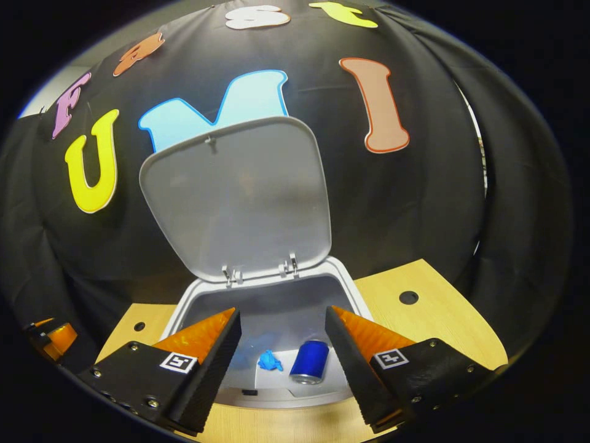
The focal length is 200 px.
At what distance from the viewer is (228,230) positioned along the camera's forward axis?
201 mm

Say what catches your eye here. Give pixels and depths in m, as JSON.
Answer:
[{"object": "upright lid", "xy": [235, 197], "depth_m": 0.184}, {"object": "white plastic bin", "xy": [343, 280], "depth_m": 0.201}]

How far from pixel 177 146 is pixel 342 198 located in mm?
372

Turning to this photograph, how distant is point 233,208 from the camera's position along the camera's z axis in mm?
190

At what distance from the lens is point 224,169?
168 mm

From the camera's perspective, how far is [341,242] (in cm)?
51.3

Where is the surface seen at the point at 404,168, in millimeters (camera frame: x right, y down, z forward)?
(283, -158, 451)

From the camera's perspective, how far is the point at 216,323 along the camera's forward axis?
0.11m

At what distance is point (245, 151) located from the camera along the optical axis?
163 millimetres

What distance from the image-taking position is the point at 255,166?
17.1 centimetres

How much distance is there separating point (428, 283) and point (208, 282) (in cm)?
59.7

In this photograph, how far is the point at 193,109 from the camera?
1.014 ft

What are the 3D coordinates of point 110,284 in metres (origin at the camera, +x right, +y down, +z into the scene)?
(-0.692, 0.251, 0.482)

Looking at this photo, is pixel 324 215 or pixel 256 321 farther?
pixel 256 321

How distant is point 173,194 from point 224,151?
70mm

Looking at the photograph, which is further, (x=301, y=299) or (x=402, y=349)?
(x=301, y=299)

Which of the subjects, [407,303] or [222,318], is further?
[407,303]

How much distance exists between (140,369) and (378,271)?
661 mm
